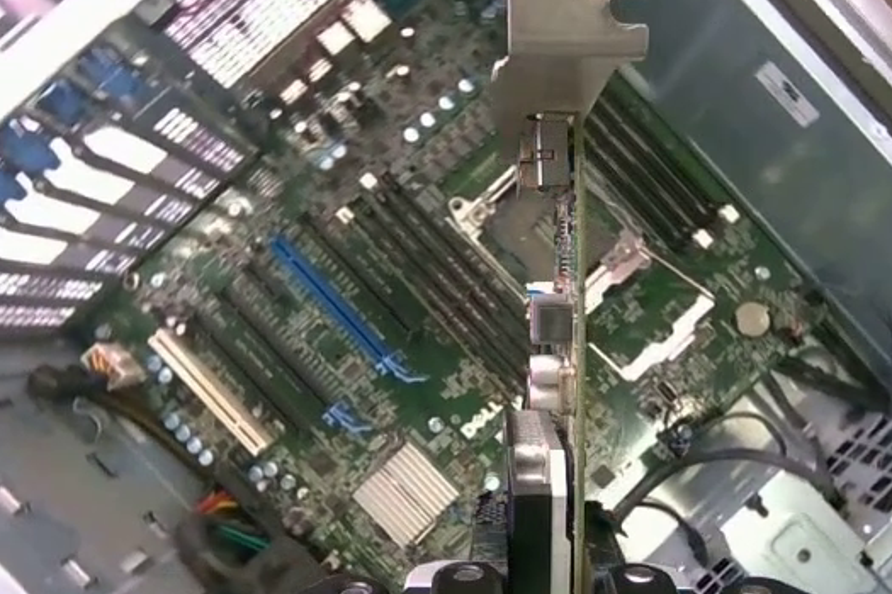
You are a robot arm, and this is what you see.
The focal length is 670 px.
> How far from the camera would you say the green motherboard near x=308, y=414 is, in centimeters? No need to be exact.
37 cm
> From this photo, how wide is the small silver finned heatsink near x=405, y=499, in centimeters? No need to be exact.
4 cm
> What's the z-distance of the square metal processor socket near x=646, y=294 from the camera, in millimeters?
381 mm
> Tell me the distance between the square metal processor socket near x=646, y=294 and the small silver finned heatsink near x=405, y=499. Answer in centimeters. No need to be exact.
18 cm
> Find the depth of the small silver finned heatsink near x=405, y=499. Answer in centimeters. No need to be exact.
37 cm
